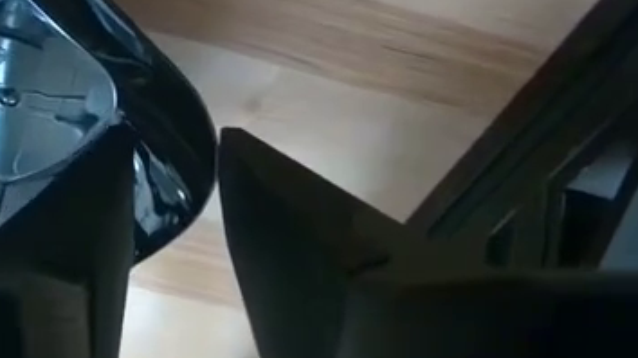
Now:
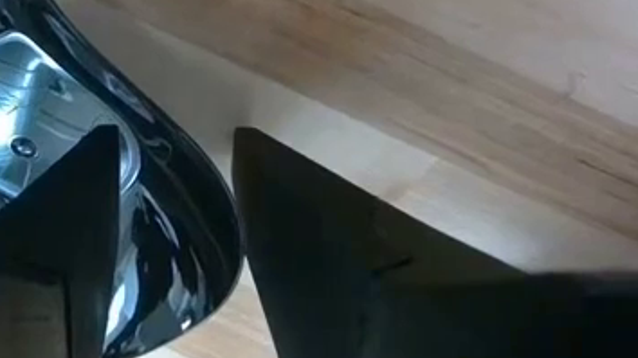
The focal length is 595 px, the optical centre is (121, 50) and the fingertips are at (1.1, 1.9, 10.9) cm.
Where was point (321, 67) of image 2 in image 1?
[168, 5]
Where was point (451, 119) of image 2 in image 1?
[280, 31]
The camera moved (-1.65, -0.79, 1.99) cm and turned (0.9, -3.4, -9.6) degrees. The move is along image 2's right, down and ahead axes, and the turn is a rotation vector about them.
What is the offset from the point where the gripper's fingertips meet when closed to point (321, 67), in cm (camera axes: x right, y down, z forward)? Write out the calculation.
In image 1: (168, 5)
Lens distortion: small
Without the rotation = (168, 5) rotated by (-0.9, 3.4, 9.6) degrees = (210, 26)
Parallax in x = 210 - 321 = -111 px
Pixels from centre = 210 - 121 = 89 px
Depth = (focal length * move right - pixels from centre * move ahead) / parallax = (595 * (-1.65) - 89 * 1.99) / (-111) = (-981.75 - 177.11) / (-111) = -1158.86 / (-111) = 10.4 cm
Right of the camera = (x - centre x) * depth / focal length = (321 - 121) * 10.4 / 595 = 3.5 cm
Down from the camera = (y - centre y) * depth / focal length = (67 - 50) * 10.4 / 595 = 0.3 cm
From the fingertips = (right, down, depth) - fingertips = (3.5, 0.3, 10.4) - (1.1, 1.9, 10.9) = (2.4, -1.6, -0.5) cm
Between the fingers? maybe
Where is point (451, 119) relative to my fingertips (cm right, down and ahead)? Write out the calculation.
In image 1: (280, 31)
Lens distortion: small
Without the rotation = (280, 31) rotated by (-0.9, 3.4, 9.6) degrees = (318, 70)
Parallax in x = 318 - 451 = -133 px
Pixels from centre = 318 - 121 = 197 px
Depth = (focal length * move right - pixels from centre * move ahead) / parallax = (595 * (-1.65) - 197 * 1.99) / (-133) = (-981.75 - 392.03) / (-133) = -1373.78 / (-133) = 10.3 cm
Right of the camera = (x - centre x) * depth / focal length = (451 - 121) * 10.3 / 595 = 5.7 cm
Down from the camera = (y - centre y) * depth / focal length = (119 - 50) * 10.3 / 595 = 1.2 cm
From the fingertips = (right, down, depth) - fingertips = (5.7, 1.2, 10.3) - (1.1, 1.9, 10.9) = (4.6, -0.7, -0.6) cm
Between the fingers? maybe
